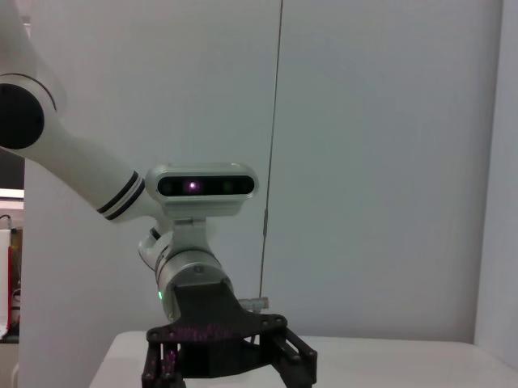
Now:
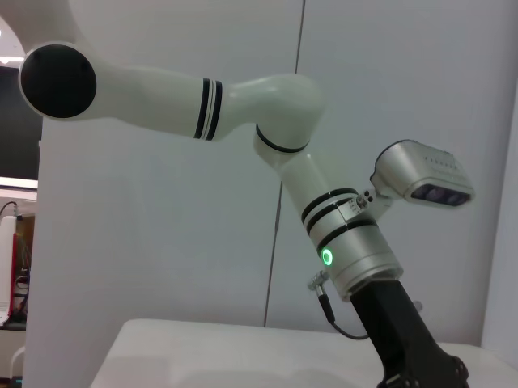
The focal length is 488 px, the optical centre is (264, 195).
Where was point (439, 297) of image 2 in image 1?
[430, 297]
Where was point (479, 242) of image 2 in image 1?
[467, 240]
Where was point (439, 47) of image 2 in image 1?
[419, 48]
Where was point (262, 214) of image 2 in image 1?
[250, 221]
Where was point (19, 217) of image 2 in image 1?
[13, 230]
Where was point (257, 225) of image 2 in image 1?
[245, 233]
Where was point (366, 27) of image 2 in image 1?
[345, 31]
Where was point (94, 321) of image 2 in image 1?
[86, 335]
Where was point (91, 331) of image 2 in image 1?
[83, 345]
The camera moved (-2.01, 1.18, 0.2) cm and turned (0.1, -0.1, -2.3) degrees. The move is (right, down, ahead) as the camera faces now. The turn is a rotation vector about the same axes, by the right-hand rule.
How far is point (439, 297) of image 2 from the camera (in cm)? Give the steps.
In image 1: (430, 297)
Lens distortion: small
With the camera's turn undone = (430, 297) rotated by (-0.1, 0.1, 2.3) degrees = (427, 305)
Disparity in x = 427 - 439 = -12 px
Pixels from centre = 427 - 264 = 163 px
Depth = (focal length * move right - pixels from centre * move ahead) / disparity = (488 * (-2.01) - 163 * 0.2) / (-12) = (-980.88 - 32.6) / (-12) = -1013.48 / (-12) = 84.5 cm
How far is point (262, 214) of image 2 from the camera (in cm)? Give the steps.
In image 1: (250, 221)
Lens distortion: small
With the camera's turn undone = (250, 221) rotated by (-0.1, 0.1, 2.3) degrees = (250, 221)
Disparity in x = 250 - 262 = -12 px
Pixels from centre = 250 - 264 = -14 px
Depth = (focal length * move right - pixels from centre * move ahead) / disparity = (488 * (-2.01) - (-14) * 0.2) / (-12) = (-980.88 - (-2.8)) / (-12) = -978.08 / (-12) = 81.5 cm
